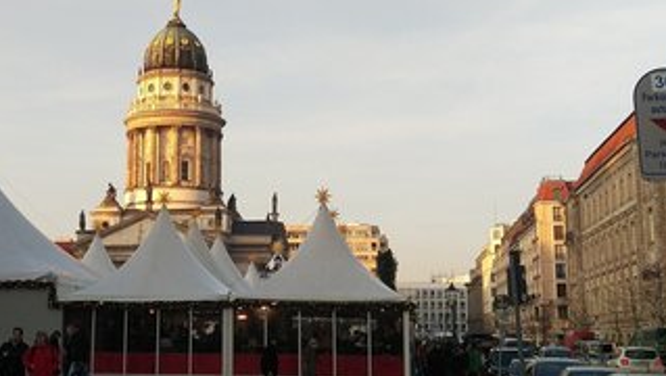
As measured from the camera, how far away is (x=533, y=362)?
24566mm

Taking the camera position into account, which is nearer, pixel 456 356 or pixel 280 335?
pixel 280 335

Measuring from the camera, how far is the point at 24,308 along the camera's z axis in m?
27.3

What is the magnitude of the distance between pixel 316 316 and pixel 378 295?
1.96 metres

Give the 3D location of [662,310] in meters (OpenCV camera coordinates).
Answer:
(19.87, 7.38, 62.70)

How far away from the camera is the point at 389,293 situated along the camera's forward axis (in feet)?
91.8

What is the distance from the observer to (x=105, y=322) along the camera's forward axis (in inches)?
1132

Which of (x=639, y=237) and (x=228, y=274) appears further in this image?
(x=639, y=237)

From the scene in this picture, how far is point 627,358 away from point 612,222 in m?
42.8

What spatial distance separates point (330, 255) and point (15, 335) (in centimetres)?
1284

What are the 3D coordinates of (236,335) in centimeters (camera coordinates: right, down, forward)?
(-282, 430, 2857)

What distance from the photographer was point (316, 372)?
25966mm

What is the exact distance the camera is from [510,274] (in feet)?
66.9

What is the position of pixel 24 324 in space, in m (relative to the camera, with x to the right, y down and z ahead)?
(-8.84, 3.94, 27.36)

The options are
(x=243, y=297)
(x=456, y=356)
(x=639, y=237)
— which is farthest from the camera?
(x=639, y=237)

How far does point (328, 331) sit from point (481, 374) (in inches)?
322

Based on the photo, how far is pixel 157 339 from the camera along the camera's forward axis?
28702 millimetres

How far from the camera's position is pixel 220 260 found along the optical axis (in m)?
43.5

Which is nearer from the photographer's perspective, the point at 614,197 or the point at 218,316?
the point at 218,316

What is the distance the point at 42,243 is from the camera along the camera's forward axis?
30.0 m

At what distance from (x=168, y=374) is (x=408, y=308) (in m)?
7.23

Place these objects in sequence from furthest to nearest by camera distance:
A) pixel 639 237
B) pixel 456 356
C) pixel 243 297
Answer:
pixel 639 237
pixel 456 356
pixel 243 297

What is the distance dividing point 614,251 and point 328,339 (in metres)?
55.4
